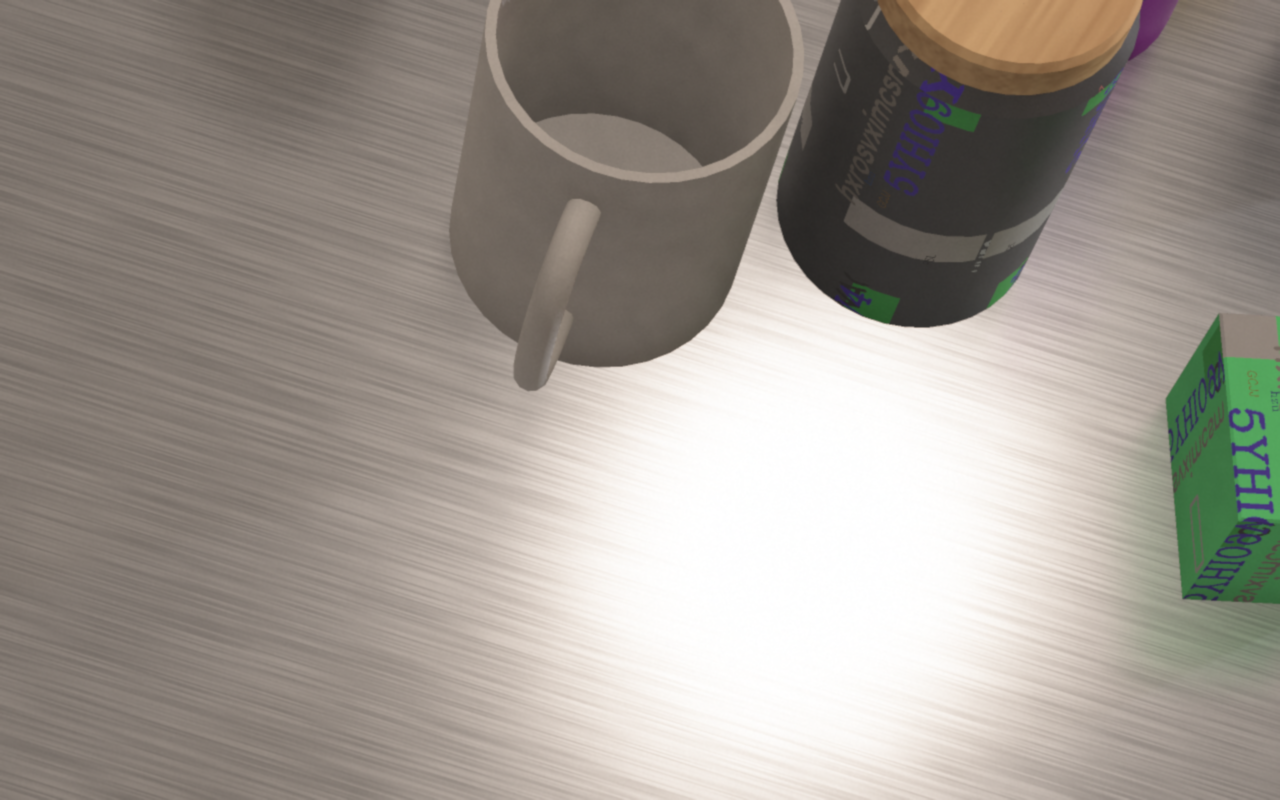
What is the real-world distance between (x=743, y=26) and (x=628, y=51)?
0.053 meters

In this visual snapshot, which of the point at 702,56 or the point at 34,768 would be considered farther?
the point at 702,56

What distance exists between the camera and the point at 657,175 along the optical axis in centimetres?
92.5

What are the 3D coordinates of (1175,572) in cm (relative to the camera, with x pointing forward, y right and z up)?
(101.9, 16.0, -5.2)

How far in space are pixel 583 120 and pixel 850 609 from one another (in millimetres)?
177

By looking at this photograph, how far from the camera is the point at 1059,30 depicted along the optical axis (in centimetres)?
91.7

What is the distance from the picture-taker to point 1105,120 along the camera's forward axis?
1087mm

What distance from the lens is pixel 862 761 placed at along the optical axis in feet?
3.209

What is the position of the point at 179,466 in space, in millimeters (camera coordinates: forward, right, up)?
(989, -134, -19)

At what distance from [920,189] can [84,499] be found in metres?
0.256

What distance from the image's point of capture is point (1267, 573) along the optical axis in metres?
0.997

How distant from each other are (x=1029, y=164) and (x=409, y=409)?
0.649ft

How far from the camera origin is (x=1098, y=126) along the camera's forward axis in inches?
42.74

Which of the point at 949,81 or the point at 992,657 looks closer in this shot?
the point at 949,81

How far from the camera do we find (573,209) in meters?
0.934

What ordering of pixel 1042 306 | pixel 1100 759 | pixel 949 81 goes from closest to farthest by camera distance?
pixel 949 81
pixel 1100 759
pixel 1042 306

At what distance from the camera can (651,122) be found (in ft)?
3.460
